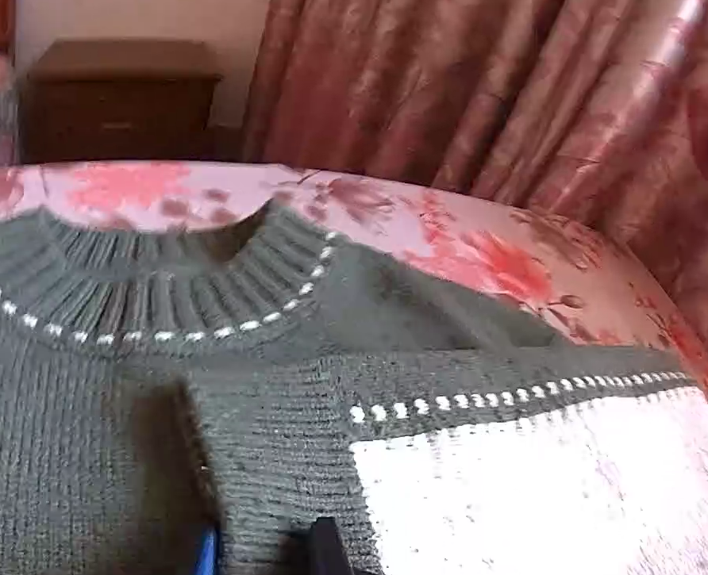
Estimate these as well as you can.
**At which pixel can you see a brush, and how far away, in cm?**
I'd need a view that shows the brush, and this one doesn't.

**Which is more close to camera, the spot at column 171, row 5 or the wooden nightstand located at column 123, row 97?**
The wooden nightstand located at column 123, row 97 is closest.

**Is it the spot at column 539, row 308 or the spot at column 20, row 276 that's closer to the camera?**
The spot at column 20, row 276 is closer to the camera.

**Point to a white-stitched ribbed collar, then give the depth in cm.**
column 155, row 296, 18.2cm

